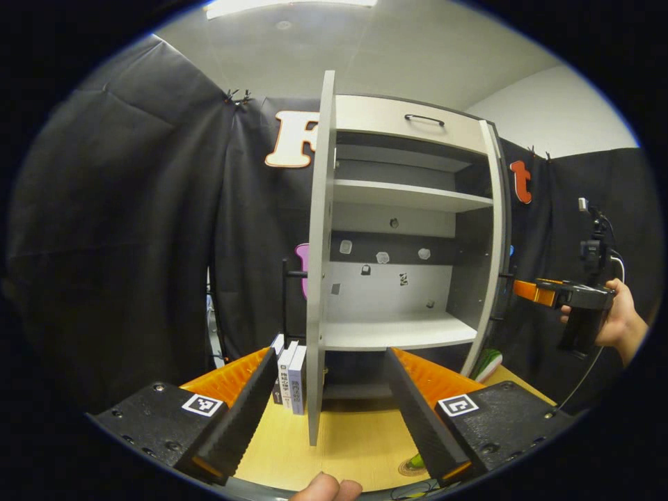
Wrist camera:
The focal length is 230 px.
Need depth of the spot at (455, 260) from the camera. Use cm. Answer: It's roughly 74.0 cm from the lens.
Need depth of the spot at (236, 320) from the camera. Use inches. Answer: Maybe 32.1 in.
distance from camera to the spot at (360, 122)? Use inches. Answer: Depth: 18.6 in.
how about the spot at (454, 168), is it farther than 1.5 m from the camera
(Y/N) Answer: N
